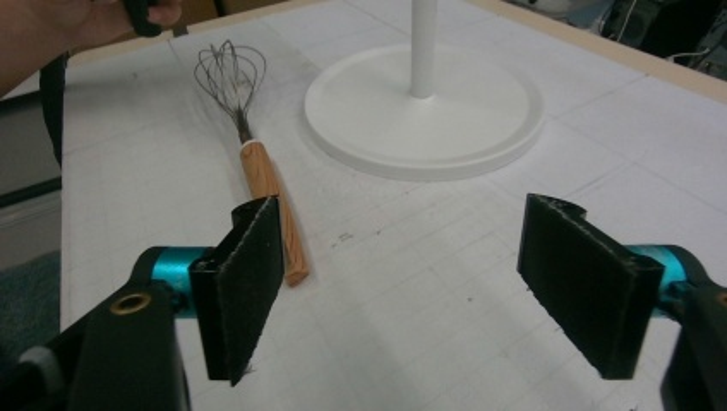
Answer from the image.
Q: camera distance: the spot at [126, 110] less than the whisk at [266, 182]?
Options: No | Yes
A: No
